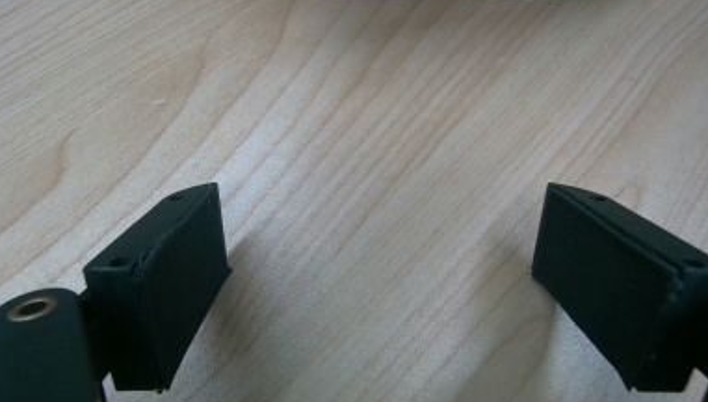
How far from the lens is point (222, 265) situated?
0.10 metres

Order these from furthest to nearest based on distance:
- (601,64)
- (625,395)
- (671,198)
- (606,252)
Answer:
(601,64), (671,198), (625,395), (606,252)

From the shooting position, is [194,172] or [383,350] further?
[194,172]

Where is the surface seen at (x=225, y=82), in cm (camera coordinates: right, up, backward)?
(-4.1, 3.8, -12.9)

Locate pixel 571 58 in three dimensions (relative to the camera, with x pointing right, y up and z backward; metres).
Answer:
(0.072, 0.047, -0.135)

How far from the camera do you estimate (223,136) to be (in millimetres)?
120

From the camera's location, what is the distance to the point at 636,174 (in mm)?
116

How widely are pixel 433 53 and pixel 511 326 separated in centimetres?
8.9

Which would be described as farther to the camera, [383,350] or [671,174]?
[671,174]

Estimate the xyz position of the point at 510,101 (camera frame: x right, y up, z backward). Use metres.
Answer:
(0.049, 0.031, -0.127)

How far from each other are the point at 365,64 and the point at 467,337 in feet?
0.29

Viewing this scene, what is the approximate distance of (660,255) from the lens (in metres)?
0.06

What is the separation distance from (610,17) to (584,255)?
0.11 m

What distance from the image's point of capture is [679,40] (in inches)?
5.49

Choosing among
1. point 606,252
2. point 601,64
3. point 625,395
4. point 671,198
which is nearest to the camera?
point 606,252

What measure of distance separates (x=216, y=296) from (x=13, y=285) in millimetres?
54

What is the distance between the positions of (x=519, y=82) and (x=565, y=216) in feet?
0.21

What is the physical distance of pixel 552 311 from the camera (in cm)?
9.9

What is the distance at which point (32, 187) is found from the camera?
11.3cm

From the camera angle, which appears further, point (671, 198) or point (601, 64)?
point (601, 64)

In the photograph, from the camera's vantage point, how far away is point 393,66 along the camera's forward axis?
5.23 inches

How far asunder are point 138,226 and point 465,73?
10.6cm

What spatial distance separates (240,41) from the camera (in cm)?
13.7
